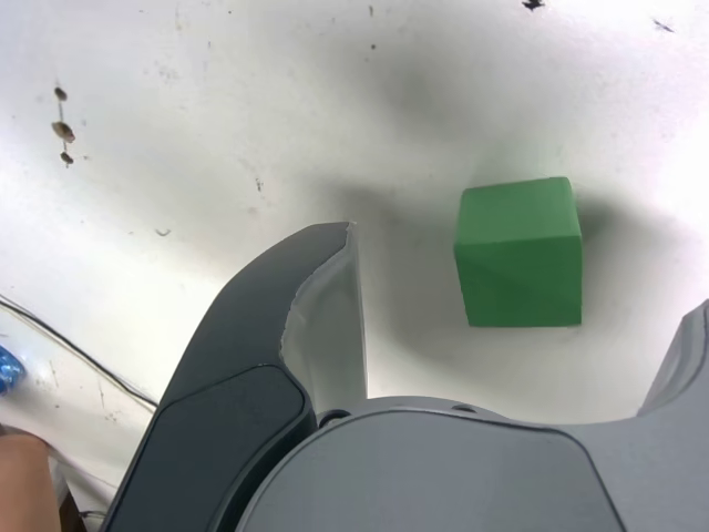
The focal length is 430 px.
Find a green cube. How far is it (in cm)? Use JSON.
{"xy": [520, 252], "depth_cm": 14.0}
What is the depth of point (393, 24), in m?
0.14
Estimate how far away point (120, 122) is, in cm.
20.1
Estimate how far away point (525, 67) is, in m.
0.14
